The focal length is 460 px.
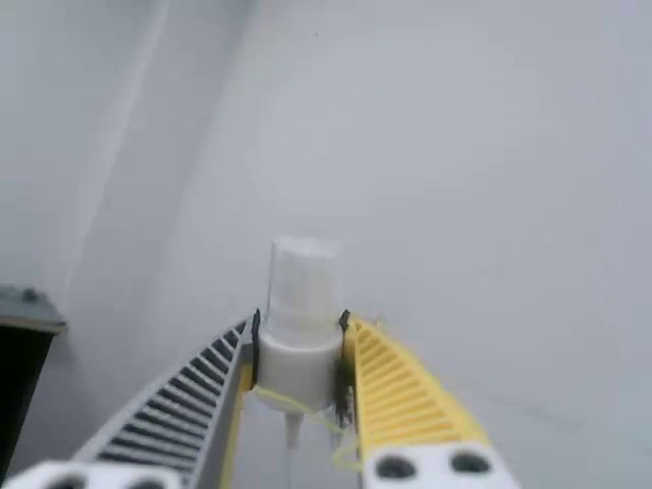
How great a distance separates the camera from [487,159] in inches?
22.01

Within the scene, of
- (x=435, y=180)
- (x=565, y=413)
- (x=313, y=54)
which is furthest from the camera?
(x=313, y=54)

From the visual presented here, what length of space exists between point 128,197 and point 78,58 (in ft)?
0.95

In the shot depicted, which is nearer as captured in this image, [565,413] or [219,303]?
[565,413]

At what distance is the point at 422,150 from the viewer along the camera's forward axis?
62.1 centimetres

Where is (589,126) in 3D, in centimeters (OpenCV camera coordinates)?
(29.0, -11.9, 49.2)

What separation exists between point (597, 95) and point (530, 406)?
0.33 metres

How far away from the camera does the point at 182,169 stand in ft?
3.15

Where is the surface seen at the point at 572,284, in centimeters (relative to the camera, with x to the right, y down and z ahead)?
(25.9, 4.6, 47.0)

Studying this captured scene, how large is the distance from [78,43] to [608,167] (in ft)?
3.11

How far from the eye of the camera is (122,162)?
3.175ft

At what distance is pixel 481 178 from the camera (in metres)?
0.56

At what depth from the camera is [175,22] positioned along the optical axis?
3.113ft

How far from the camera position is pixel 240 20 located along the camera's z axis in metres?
0.92

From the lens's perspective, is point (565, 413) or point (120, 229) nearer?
point (565, 413)

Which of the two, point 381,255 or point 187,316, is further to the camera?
point 187,316

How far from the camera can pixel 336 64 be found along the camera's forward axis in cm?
75.2

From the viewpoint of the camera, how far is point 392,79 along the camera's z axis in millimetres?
677

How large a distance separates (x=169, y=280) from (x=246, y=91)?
390 mm

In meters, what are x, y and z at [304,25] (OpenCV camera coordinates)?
(-0.018, -0.373, 0.815)

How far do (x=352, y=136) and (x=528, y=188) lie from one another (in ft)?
0.90

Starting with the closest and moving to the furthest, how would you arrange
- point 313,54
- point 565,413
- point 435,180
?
point 565,413, point 435,180, point 313,54

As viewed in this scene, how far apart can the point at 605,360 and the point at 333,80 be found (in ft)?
1.77
